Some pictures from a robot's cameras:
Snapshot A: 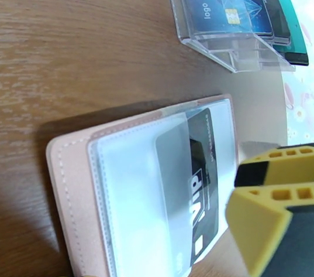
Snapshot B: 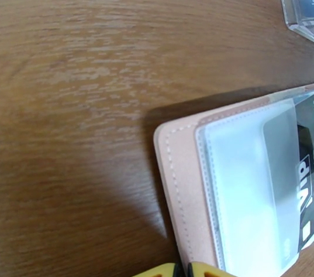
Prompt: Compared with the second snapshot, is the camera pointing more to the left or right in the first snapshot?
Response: right

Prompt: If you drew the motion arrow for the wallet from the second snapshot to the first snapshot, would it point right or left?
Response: left

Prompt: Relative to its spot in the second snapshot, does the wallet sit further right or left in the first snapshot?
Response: left

